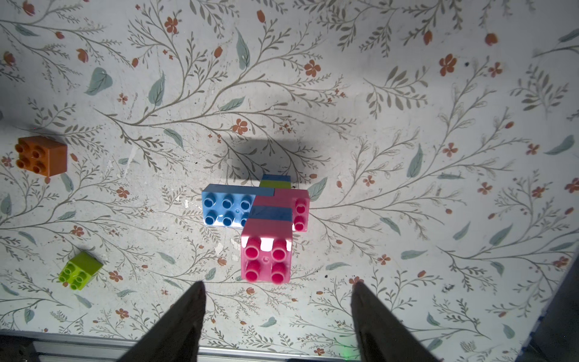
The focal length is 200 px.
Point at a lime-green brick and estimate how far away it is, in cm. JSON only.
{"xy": [79, 271], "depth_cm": 25.5}
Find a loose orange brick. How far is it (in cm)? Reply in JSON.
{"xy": [42, 156], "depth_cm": 21.1}
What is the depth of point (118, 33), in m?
0.195
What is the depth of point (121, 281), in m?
0.282
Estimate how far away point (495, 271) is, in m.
0.259
